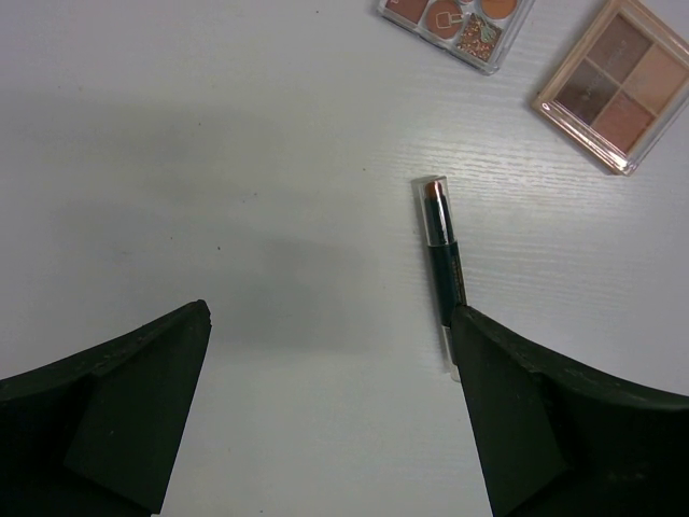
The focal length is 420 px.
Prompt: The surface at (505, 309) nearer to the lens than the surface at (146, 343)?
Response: nope

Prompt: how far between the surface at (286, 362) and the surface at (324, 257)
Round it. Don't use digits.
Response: seven centimetres

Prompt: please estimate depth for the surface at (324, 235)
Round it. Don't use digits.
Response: twenty-four centimetres

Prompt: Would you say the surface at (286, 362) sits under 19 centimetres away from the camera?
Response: nope

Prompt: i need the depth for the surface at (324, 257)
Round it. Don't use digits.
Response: twenty-five centimetres

